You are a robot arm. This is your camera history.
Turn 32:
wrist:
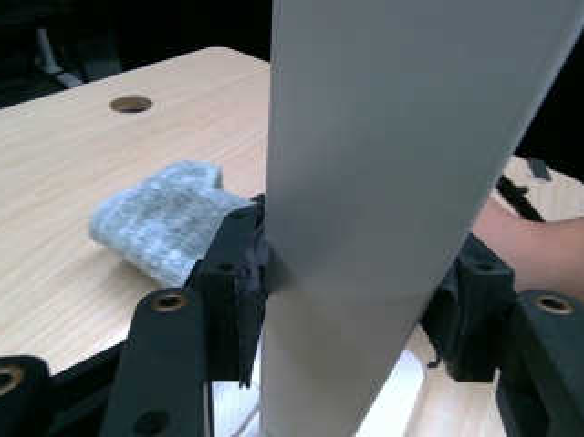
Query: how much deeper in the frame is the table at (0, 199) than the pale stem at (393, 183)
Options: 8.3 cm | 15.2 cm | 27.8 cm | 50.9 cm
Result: 27.8 cm
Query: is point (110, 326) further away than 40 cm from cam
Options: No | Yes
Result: No
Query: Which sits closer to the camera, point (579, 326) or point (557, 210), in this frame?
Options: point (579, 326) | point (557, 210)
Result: point (579, 326)
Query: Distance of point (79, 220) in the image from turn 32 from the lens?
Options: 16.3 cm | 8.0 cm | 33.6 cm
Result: 33.6 cm
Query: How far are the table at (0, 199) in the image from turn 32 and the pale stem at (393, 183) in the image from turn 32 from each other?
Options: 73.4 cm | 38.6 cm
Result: 38.6 cm
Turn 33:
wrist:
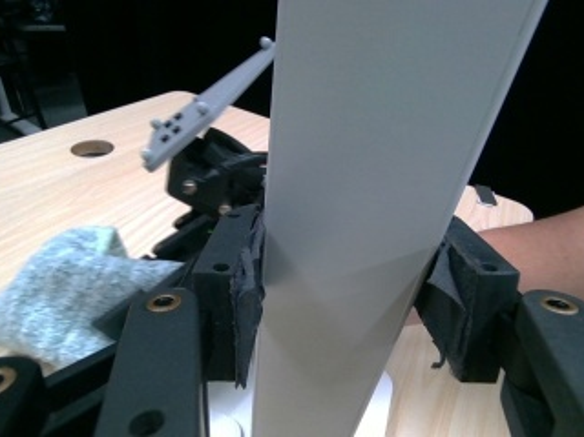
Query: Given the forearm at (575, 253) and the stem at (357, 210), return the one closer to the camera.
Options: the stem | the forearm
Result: the stem
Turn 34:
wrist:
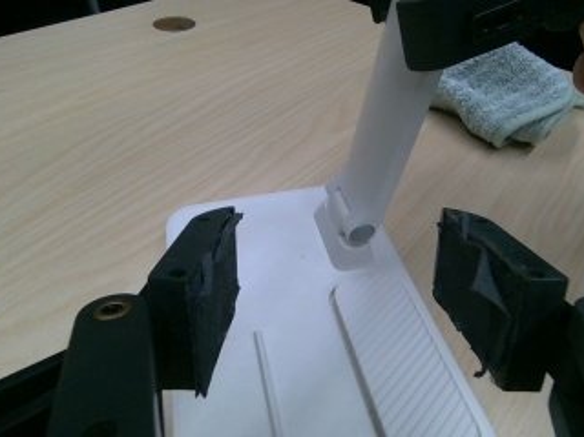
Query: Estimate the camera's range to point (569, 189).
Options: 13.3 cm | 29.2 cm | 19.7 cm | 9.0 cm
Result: 29.2 cm
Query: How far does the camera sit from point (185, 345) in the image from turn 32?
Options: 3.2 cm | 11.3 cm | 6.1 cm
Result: 6.1 cm
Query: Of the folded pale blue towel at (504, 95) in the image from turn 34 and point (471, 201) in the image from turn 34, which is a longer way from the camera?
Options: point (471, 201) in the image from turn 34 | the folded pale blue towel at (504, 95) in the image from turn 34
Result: the folded pale blue towel at (504, 95) in the image from turn 34
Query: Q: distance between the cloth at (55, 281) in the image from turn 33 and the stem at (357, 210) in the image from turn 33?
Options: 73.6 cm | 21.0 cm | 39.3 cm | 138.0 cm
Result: 21.0 cm
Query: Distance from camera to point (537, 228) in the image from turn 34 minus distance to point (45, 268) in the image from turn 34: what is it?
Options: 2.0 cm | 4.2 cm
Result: 4.2 cm
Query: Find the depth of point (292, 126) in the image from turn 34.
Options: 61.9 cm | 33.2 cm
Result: 33.2 cm
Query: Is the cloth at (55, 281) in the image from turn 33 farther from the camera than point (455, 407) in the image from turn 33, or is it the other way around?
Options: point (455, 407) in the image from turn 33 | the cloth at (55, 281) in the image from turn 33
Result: point (455, 407) in the image from turn 33
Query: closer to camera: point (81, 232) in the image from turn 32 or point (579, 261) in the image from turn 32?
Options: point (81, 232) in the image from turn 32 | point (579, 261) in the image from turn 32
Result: point (579, 261) in the image from turn 32
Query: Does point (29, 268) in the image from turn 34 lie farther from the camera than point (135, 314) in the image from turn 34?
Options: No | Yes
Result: Yes
